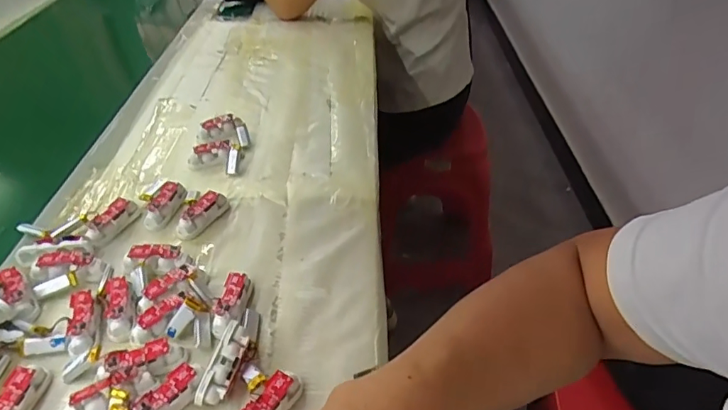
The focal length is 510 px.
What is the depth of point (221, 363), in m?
0.362
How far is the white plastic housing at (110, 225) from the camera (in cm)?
49.6
